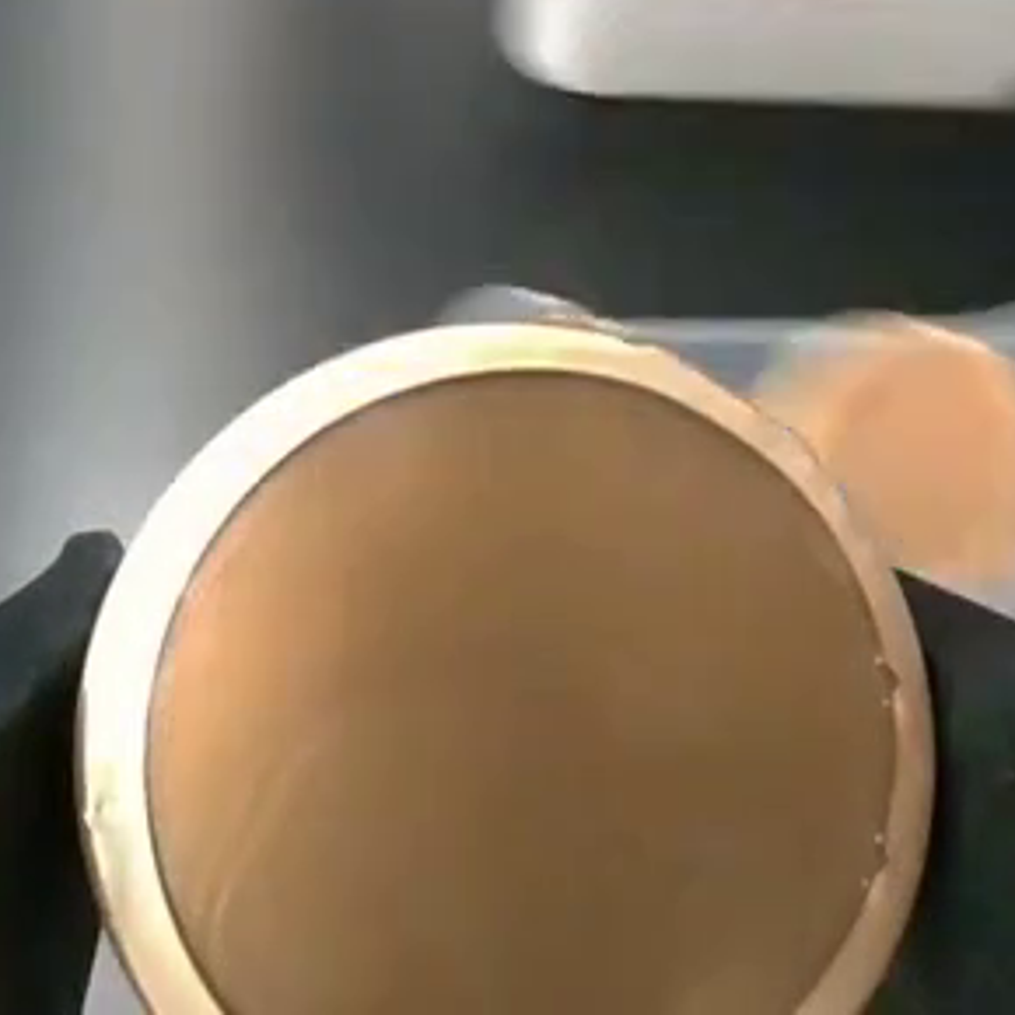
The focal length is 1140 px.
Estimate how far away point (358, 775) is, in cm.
7.5
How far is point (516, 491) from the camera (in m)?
0.078
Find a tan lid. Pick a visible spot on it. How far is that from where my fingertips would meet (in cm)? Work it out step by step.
Where the fingertips would meet: at (458, 596), depth ≈ 11.0 cm
Tan lid: at (509, 757), depth ≈ 7.7 cm
Ahead = object depth - fingertip depth = 7.7 - 11.0 = -3.3 cm
Right of the fingertips ≈ 0.0 cm
Down from the fingertips ≈ 0.5 cm
Distance = √(ahead² + right² + down²) = √((-3.3)² + 0.0² + 0.5²) = 3.3 cm
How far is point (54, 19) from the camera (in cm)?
37.9
